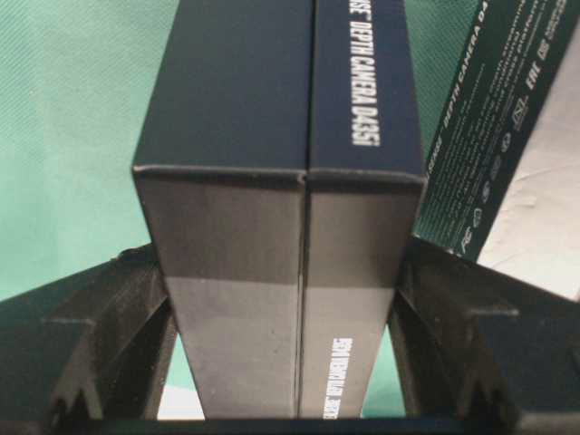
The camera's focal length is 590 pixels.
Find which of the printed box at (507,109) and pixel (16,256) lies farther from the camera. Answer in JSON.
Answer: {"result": "pixel (16,256)"}
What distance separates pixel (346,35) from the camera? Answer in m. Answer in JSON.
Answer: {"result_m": 0.114}
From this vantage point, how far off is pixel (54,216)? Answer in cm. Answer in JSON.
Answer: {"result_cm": 27.8}
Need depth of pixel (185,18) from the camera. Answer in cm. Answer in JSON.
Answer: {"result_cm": 11.6}
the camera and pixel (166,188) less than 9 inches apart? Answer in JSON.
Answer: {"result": true}
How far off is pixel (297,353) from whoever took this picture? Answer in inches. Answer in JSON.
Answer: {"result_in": 5.2}
